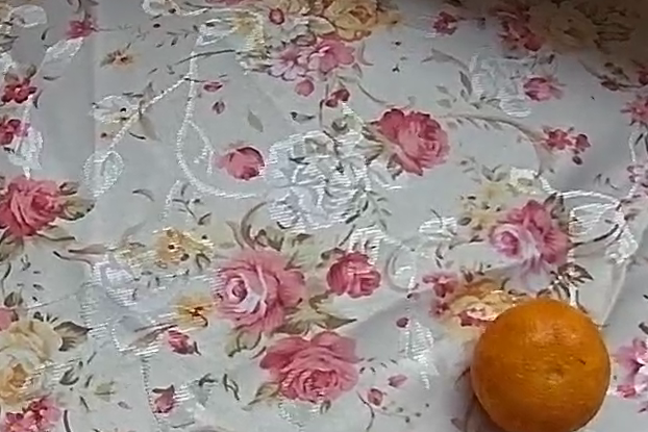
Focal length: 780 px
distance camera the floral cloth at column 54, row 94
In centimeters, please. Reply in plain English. The range from the camera to the floral cloth at column 54, row 94 is 25.7 cm.
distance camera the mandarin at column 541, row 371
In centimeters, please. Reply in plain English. The range from the camera to the mandarin at column 541, row 371 is 22.2 cm.
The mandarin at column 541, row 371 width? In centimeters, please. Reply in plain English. The width across the mandarin at column 541, row 371 works out to 4.2 cm.
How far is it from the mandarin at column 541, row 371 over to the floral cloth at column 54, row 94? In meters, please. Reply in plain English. Straight-line distance, the mandarin at column 541, row 371 to the floral cloth at column 54, row 94: 0.191 m.
